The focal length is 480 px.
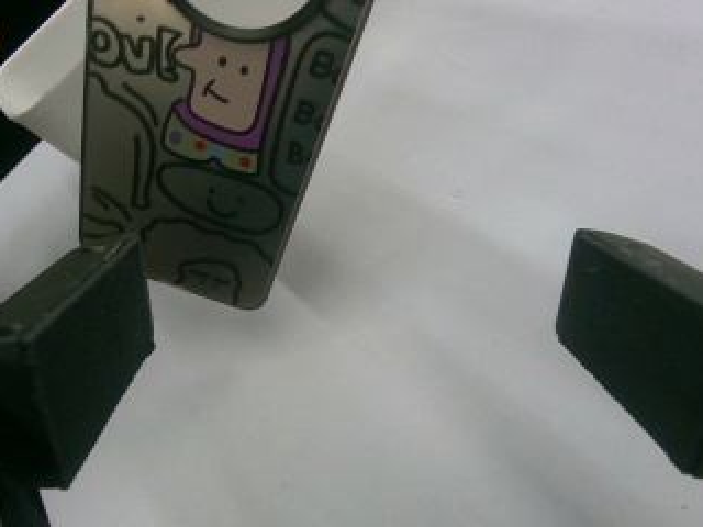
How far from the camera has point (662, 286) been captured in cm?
7.6

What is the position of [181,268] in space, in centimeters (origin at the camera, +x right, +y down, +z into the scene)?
(-6.7, 0.2, 18.4)

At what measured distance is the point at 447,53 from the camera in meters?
0.27

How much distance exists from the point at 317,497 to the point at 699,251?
0.16 metres

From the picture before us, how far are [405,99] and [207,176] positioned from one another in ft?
0.48

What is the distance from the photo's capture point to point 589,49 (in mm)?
233

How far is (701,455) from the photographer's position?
0.07 meters

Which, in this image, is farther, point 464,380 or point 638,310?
point 464,380

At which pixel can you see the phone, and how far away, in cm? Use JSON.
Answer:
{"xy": [207, 141], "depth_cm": 15.4}

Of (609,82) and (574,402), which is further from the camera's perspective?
(609,82)

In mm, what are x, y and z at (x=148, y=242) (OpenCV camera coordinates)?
(-78, -8, 178)

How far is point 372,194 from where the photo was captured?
243 millimetres

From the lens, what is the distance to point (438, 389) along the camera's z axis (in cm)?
18.2

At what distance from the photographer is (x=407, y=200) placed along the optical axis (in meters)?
0.23

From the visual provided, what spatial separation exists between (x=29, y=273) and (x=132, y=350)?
0.32 meters

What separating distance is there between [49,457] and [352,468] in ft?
0.43

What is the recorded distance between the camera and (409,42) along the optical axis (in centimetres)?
29.1

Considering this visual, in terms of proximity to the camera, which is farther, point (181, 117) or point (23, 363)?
point (181, 117)
